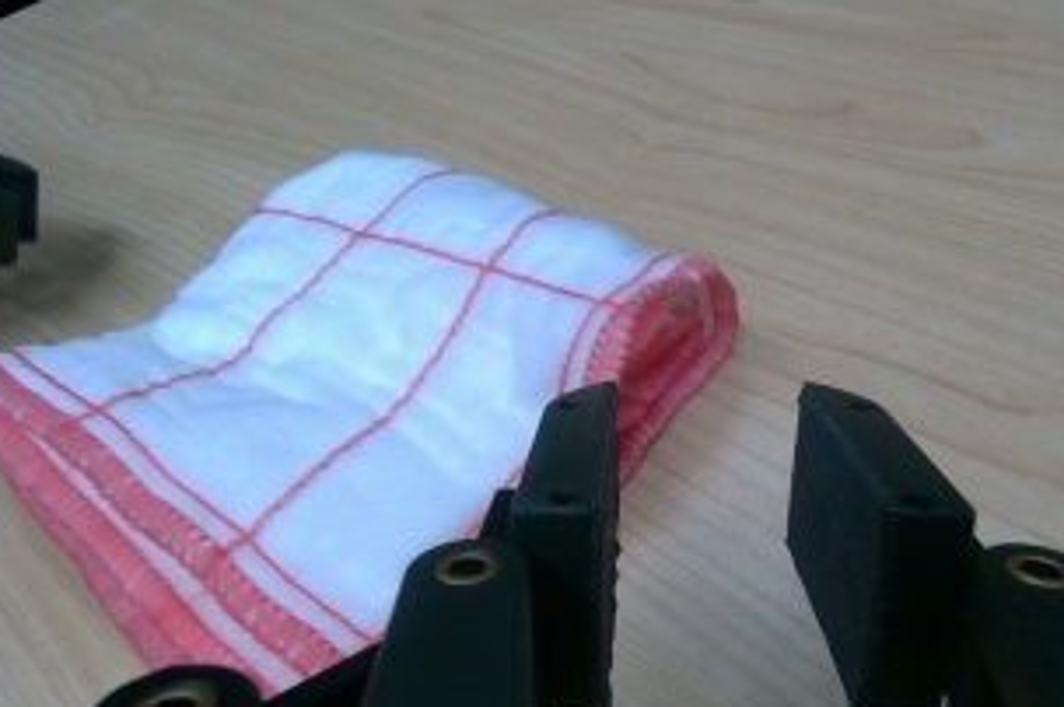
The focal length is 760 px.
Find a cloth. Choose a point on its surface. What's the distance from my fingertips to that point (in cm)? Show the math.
Where the fingertips would meet: at (692, 460), depth ≈ 11.2 cm
Cloth: at (250, 446), depth ≈ 15.7 cm
Ahead = object depth - fingertip depth = 15.7 - 11.2 = 4.5 cm
Right of the fingertips ≈ -8.8 cm
Down from the fingertips ≈ 0.0 cm
Straight-line distance = sqrt(ahead^2 + right^2 + down^2) = sqrt(4.5^2 + (-8.8)^2 + 0.0^2) = 9.9 cm
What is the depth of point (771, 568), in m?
0.15
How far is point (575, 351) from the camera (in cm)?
15.3
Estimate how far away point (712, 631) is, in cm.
14.2
